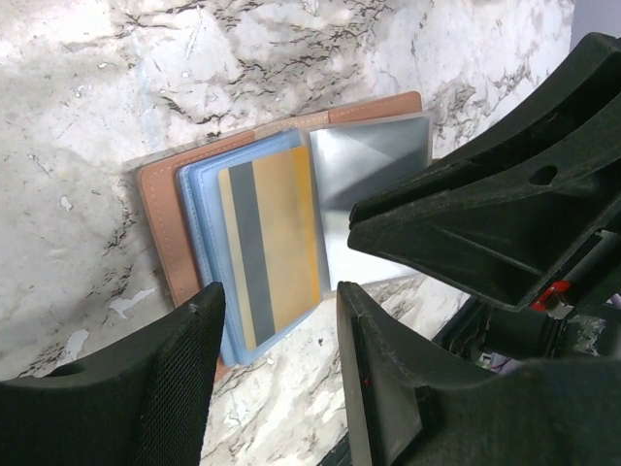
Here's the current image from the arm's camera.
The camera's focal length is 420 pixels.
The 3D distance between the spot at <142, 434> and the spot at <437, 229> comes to 13.9 centimeters.
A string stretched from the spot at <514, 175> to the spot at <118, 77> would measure 14.5 centimeters.
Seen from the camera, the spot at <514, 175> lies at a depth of 15.7 centimeters.
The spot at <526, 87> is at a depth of 45.0 centimeters.
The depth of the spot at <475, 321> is 44.5 centimeters.
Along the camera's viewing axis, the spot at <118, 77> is 14.1 centimeters out.
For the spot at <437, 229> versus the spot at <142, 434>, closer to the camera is the spot at <142, 434>.
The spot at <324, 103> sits 22.0 centimeters from the camera.
